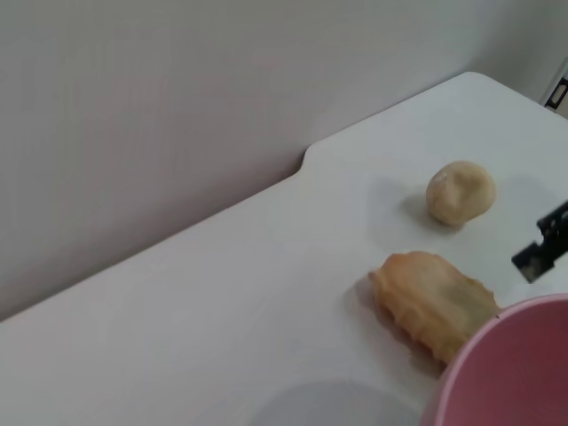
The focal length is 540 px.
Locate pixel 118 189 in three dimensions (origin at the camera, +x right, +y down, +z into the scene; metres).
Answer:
(-0.112, -0.018, 0.381)

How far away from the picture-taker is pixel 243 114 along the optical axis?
441 mm

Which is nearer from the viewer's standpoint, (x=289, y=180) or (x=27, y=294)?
(x=27, y=294)

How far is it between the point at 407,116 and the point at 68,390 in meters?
0.484

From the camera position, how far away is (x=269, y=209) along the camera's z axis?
470 millimetres

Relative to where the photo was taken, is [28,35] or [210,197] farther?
[210,197]

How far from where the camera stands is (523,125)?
69.1 cm

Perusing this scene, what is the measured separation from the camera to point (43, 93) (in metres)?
0.294

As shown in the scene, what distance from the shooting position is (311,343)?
1.227 feet

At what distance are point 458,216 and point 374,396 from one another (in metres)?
0.203

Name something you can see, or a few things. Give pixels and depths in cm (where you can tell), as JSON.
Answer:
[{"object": "pink bowl", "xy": [510, 373]}, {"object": "bread", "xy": [434, 303], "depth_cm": 37.3}]

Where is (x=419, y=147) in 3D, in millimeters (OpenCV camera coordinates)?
(156, -75, 597)

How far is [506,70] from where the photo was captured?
947 millimetres

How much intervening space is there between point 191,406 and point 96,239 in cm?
14.5

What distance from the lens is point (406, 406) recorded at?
0.352 metres

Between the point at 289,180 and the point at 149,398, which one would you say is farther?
the point at 289,180

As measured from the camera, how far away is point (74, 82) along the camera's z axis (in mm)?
305

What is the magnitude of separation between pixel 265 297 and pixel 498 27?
1.987ft
